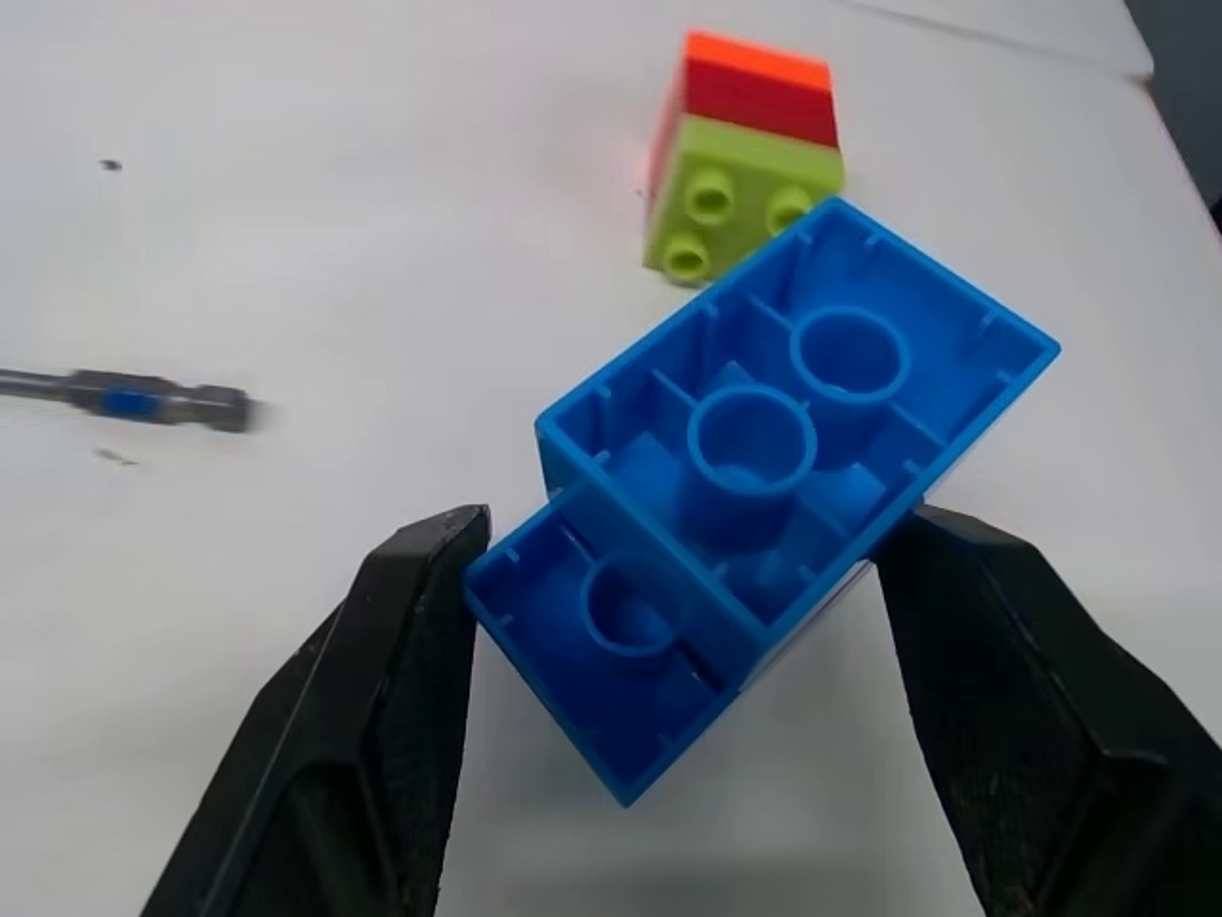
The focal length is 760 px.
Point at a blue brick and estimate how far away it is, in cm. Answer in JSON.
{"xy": [739, 457], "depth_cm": 9.0}
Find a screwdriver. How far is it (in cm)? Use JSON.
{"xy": [149, 400], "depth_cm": 12.8}
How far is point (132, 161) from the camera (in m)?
0.16
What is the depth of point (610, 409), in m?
0.09
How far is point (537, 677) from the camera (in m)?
0.08
